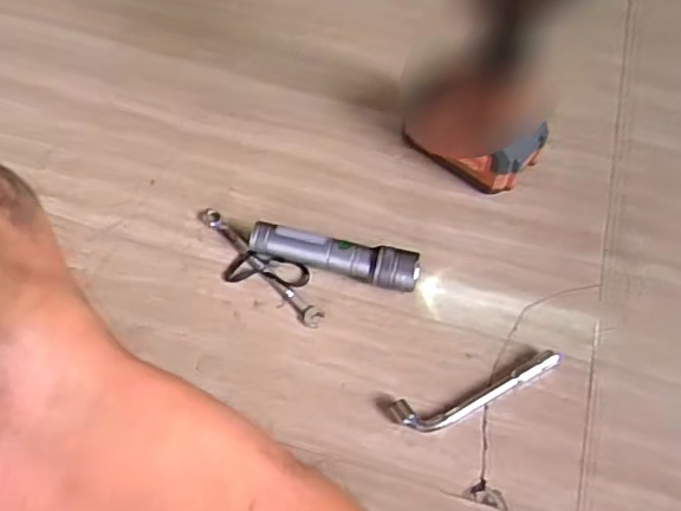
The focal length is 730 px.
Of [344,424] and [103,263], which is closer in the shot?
[344,424]

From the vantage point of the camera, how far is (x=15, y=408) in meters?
0.16

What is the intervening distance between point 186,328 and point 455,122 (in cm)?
30.1

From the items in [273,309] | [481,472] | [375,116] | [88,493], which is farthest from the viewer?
[375,116]

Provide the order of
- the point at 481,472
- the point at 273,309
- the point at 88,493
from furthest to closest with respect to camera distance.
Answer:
1. the point at 273,309
2. the point at 481,472
3. the point at 88,493

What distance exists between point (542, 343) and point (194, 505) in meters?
0.48

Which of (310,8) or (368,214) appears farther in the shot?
(310,8)

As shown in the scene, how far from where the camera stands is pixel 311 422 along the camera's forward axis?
0.58 m

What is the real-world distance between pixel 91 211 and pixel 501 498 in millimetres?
440

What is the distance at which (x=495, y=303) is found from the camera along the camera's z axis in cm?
62.9

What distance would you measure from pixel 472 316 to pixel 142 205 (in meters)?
0.32

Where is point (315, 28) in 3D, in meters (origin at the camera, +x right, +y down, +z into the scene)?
(-0.027, -0.241, 0.773)

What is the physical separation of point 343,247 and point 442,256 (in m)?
0.09

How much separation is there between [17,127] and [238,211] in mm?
269

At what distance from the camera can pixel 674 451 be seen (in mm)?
620

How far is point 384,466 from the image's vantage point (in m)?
0.56

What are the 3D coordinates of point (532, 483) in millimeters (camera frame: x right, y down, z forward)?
(147, 174, 555)

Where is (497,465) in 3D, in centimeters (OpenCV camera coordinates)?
(12.1, 16.2, 56.0)

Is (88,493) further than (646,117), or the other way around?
(646,117)

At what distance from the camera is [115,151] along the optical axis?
2.406ft

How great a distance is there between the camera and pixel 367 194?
0.68 m

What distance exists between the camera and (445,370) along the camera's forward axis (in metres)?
0.59

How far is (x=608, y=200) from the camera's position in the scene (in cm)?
68.4
